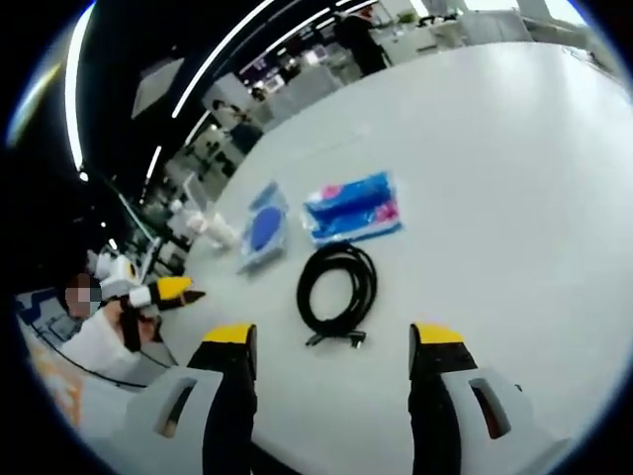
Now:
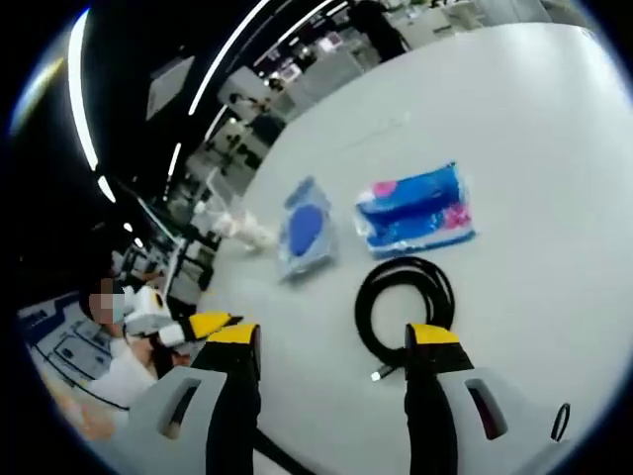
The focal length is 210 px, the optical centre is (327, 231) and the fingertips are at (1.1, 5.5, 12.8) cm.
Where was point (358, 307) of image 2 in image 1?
[299, 288]
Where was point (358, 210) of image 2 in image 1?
[306, 208]
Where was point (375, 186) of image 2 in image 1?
[325, 189]
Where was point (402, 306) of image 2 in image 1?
[335, 286]
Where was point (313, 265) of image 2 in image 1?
[268, 257]
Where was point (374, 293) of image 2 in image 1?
[314, 277]
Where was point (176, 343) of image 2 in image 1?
[143, 305]
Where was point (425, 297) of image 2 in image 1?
[353, 277]
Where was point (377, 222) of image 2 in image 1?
[321, 218]
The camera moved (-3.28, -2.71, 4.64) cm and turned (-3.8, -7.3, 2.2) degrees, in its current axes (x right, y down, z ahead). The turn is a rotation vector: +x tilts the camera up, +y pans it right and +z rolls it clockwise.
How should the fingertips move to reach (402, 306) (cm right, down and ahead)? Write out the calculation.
Same point in image 1: (335, 286)
Lens distortion: too large to triangulate
Estimated depth ≈ 19.1 cm
Right of the camera ≈ 7.5 cm
Down from the camera ≈ 7.5 cm
From the fingertips = (right, down, depth) - fingertips = (7.5, 7.5, 19.1) - (1.1, 5.5, 12.8) = (6.4, 2.0, 6.3) cm
Would the fingertips close on that exact spot? no
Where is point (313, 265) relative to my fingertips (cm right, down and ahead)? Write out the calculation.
Same point in image 1: (268, 257)
Lens distortion: small
Without the rotation = (268, 257) rotated by (3.8, 7.3, -2.2) degrees = (297, 244)
Shift in y = 244 - 265 = -21 px
Pixels from centre = 244 - 231 = 13 px
Depth = (focal length × move down - pixels from centre × move ahead) / shift = (210 × (-2.71) - 13 × 4.64) / (-21) = (-569.1 - 60.32) / (-21) = -629.42 / (-21) = 30.0 cm
Right of the camera = (x - centre x) × depth / focal length = (313 - 327) × 30.0 / 210 = -2.0 cm
Down from the camera = (y - centre y) × depth / focal length = (265 - 231) × 30.0 / 210 = 4.9 cm
From the fingertips = (right, down, depth) - fingertips = (-2.0, 4.9, 30.0) - (1.1, 5.5, 12.8) = (-3.1, -0.6, 17.2) cm
Would the fingertips close on that exact spot? no
